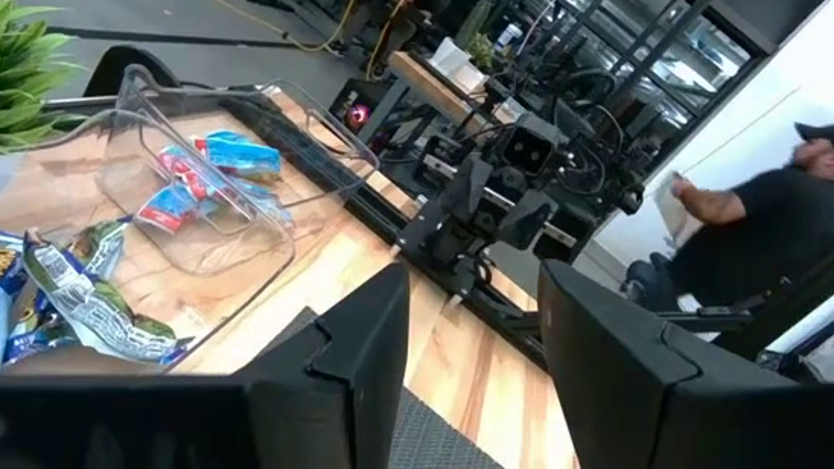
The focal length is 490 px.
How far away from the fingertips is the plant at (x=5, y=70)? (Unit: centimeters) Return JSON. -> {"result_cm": 32.9}
